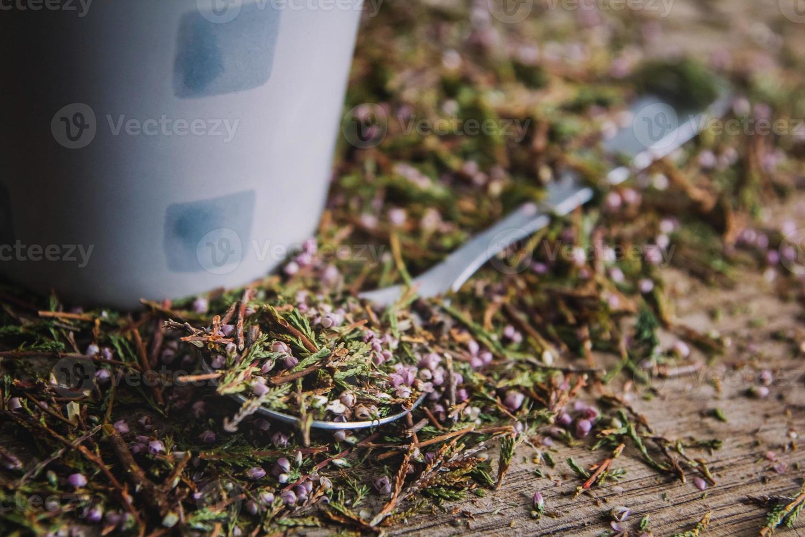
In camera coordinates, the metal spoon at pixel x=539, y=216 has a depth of 21.8 cm.
